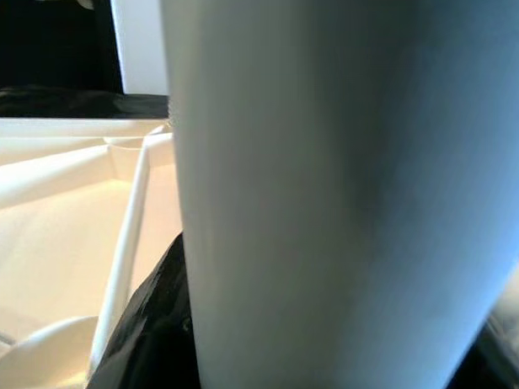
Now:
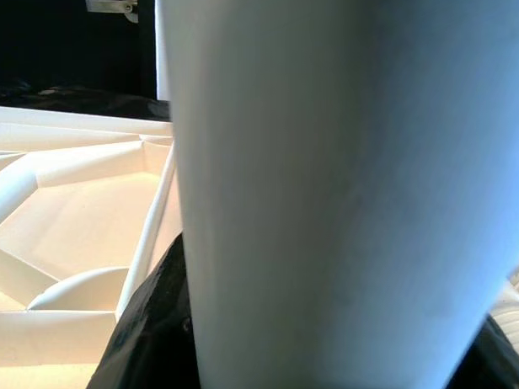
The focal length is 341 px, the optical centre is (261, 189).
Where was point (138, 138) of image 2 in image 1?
[103, 142]
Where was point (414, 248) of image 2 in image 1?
out of view
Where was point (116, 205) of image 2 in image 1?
[84, 222]
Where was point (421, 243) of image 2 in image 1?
out of view
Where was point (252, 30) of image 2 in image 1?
out of view
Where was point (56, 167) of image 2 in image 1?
[10, 185]
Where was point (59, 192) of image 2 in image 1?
[15, 214]
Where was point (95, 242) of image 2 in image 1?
[61, 273]
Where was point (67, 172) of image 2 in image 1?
[24, 188]
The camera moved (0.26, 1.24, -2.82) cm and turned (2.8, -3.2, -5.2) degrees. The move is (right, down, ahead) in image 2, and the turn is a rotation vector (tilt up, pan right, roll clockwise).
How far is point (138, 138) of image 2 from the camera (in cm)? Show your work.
In image 1: (103, 142)
Lens distortion: small
Corrected for the turn = (103, 142) rotated by (-2.8, 3.2, 5.2) degrees = (130, 147)
Parallax in y = 147 − 138 = 9 px, too small to triangulate
Depth ≈ 36.4 cm
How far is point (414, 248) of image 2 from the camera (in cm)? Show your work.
In image 1: out of view, so can't triangulate
Depth ≈ 5.1 cm
